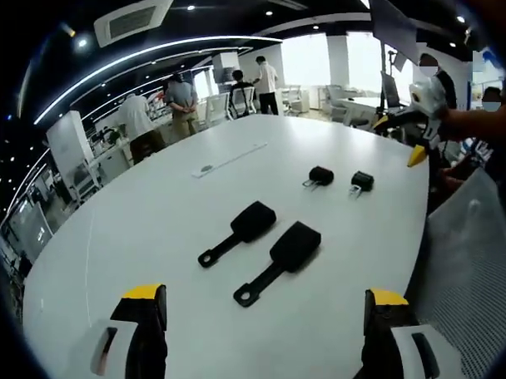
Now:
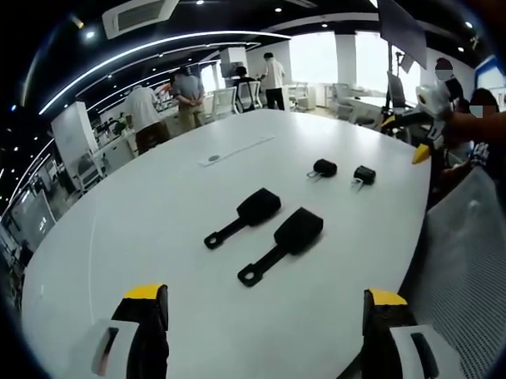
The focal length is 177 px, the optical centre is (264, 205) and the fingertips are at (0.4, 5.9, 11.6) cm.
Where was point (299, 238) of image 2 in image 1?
[295, 254]
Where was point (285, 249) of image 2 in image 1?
[281, 267]
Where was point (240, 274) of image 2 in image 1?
[235, 294]
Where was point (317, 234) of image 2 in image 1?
[315, 249]
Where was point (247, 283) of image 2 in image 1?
[244, 304]
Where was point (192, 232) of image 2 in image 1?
[187, 246]
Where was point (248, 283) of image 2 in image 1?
[244, 304]
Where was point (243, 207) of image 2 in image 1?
[237, 222]
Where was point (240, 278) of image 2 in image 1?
[236, 298]
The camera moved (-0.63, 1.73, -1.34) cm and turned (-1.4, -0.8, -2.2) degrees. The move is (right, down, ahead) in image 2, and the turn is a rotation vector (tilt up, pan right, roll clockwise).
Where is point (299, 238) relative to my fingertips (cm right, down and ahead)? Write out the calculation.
Same point in image 1: (295, 254)
Lens distortion: too large to triangulate
Depth ≈ 25.8 cm
Right of the camera = (x − centre x) × depth ÷ focal length = (299 − 264) × 25.8 ÷ 177 = 5.1 cm
Down from the camera = (y − centre y) × depth ÷ focal length = (238 − 205) × 25.8 ÷ 177 = 4.8 cm
From the fingertips = (right, down, depth) − fingertips = (5.1, 4.8, 25.8) − (0.4, 5.9, 11.6) = (4.7, -1.1, 14.2) cm
Would the fingertips close on that exact spot? no
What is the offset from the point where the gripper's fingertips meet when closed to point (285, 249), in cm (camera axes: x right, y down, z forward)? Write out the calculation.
Same point in image 1: (281, 267)
Lens distortion: too large to triangulate
Depth ≈ 26.4 cm
Right of the camera ≈ 3.1 cm
Down from the camera ≈ 6.8 cm
From the fingertips = (right, down, depth) − fingertips = (3.1, 6.8, 26.4) − (0.4, 5.9, 11.6) = (2.7, 0.9, 14.8) cm
Would the fingertips close on that exact spot? no
